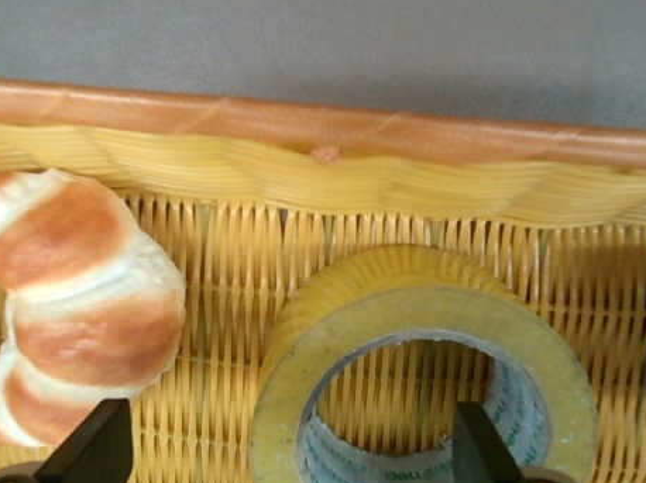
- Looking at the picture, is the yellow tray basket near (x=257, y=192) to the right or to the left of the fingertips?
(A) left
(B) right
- (A)
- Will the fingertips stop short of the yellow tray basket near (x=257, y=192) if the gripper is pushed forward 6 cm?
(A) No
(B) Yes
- (A)
